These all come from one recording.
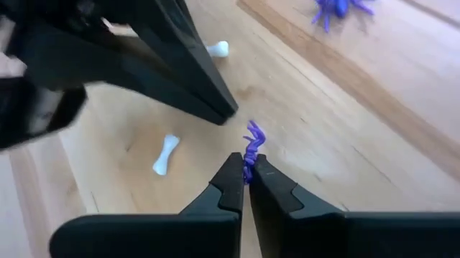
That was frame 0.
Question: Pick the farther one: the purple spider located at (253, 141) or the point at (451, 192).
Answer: The purple spider located at (253, 141).

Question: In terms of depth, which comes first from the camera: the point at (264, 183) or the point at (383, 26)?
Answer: The point at (264, 183) sits closer.

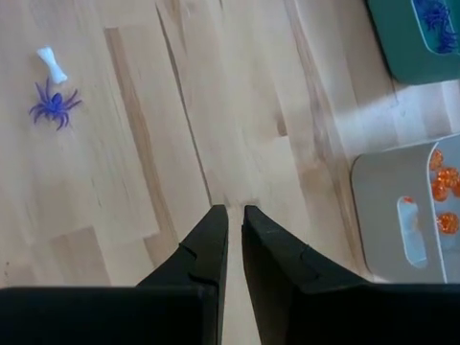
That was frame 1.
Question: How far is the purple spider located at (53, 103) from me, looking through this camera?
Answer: Close to 203 mm.

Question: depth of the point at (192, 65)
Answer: I'd estimate 245 mm.

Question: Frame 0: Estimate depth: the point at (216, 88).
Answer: The depth is 96 mm.

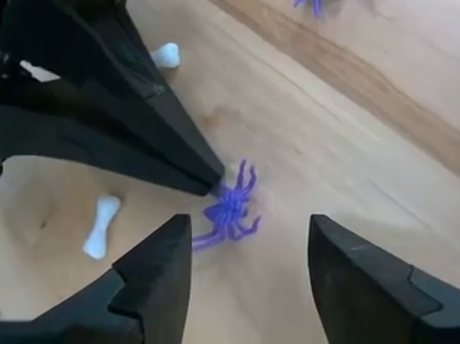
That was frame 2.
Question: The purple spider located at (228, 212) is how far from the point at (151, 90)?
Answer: About 47 mm apart.

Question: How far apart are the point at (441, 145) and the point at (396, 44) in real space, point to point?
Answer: The distance is about 33 mm.

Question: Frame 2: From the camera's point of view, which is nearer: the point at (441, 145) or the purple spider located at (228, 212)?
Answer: Closer: the point at (441, 145)

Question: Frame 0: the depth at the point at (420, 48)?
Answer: 93 mm, roughly.

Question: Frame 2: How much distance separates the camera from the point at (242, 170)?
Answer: Around 137 mm.

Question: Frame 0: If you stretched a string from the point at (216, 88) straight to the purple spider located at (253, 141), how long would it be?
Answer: ~36 mm

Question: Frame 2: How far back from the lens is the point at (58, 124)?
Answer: Depth: 122 mm.

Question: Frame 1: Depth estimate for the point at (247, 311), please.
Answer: Looks like 257 mm.

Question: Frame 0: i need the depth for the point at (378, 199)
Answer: About 91 mm from the camera.

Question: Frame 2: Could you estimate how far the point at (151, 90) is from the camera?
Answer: 128 mm, roughly.

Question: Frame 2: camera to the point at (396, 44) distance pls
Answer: It's about 120 mm away.

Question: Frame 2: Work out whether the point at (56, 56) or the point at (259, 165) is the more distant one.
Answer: The point at (259, 165) is farther.

